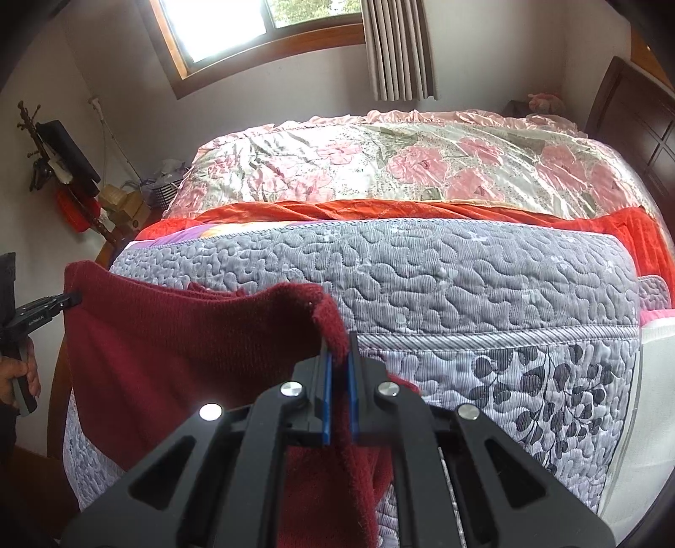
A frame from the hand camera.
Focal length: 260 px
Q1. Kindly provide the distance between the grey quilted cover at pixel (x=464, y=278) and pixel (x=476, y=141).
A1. 778 mm

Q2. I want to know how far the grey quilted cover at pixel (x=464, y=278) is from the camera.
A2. 226 mm

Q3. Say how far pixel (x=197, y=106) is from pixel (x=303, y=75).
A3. 731 mm

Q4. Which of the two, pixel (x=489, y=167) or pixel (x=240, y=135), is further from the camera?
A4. Pixel (x=240, y=135)

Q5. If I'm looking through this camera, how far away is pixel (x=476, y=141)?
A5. 732 mm

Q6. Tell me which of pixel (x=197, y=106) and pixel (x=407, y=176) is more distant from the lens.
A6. Pixel (x=197, y=106)

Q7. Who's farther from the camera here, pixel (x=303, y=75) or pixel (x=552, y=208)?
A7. Pixel (x=303, y=75)

